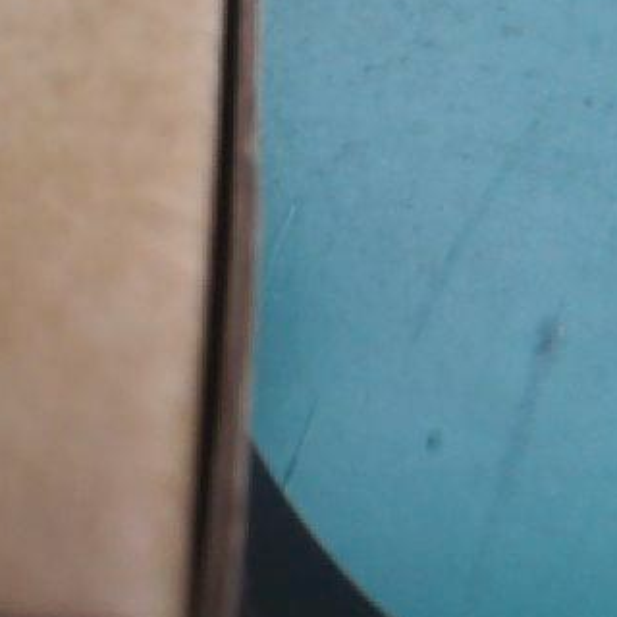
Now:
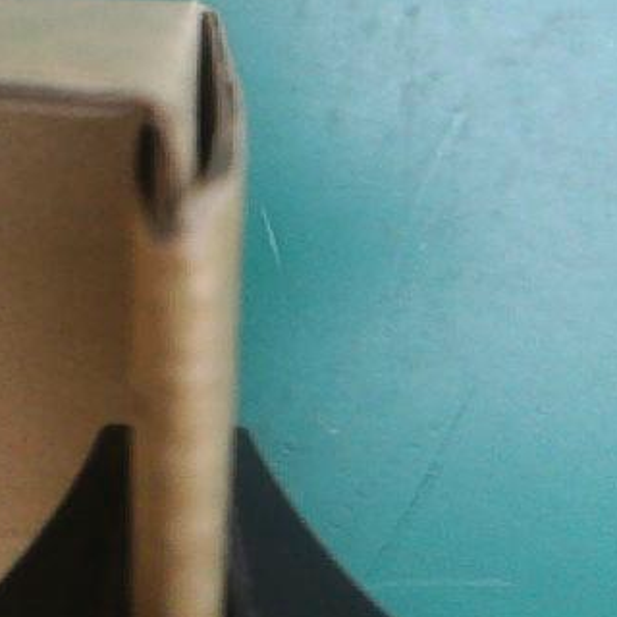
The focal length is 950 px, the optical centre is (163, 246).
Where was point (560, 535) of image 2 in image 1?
[382, 508]
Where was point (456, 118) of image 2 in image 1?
[290, 209]
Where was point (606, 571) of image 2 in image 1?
[417, 536]
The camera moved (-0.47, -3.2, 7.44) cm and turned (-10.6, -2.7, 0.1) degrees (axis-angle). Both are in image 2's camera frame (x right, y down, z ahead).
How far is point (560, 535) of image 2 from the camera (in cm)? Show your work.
In image 1: (382, 508)
Lens distortion: small
Corrected for the turn = (382, 508) rotated by (10.6, 2.7, -0.1) degrees = (422, 328)
Parallax in y = 328 - 535 = -207 px
Pixels from centre = 328 - 246 = 82 px
Depth = (focal length × move down - pixels from centre × move ahead) / parallax = (950 × (-3.2) - 82 × 7.44) / (-207) = (-3040 - 610.08) / (-207) = -3650.08 / (-207) = 17.6 cm
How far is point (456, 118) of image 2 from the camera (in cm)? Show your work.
In image 1: (290, 209)
Lens distortion: small
Corrected for the turn = (290, 209) rotated by (10.6, 2.7, -0.1) degrees = (340, 28)
Parallax in x = 340 - 456 = -116 px
Pixels from centre = 340 - 163 = 177 px
Depth = (focal length × move right - pixels from centre × move ahead) / parallax = (950 × (-0.47) - 177 × 7.44) / (-116) = (-446.5 - 1316.88) / (-116) = -1763.38 / (-116) = 15.2 cm
